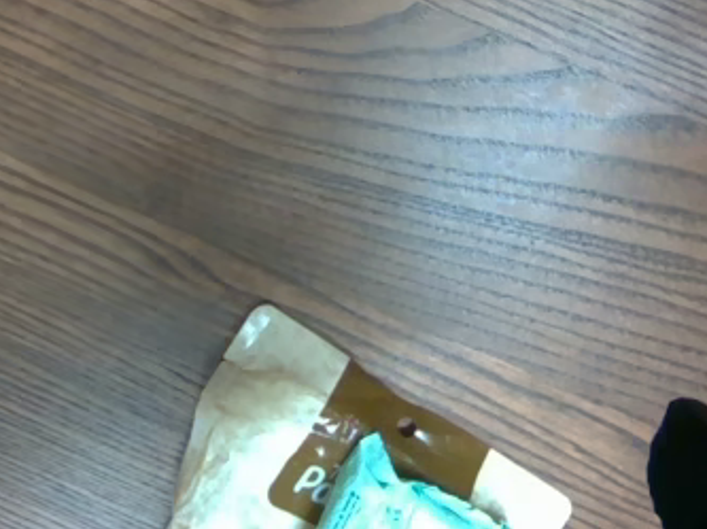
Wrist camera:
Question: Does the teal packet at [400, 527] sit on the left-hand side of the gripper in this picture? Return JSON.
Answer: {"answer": false}

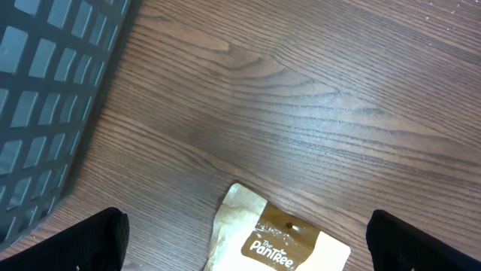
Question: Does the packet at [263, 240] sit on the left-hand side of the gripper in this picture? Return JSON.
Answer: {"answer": false}

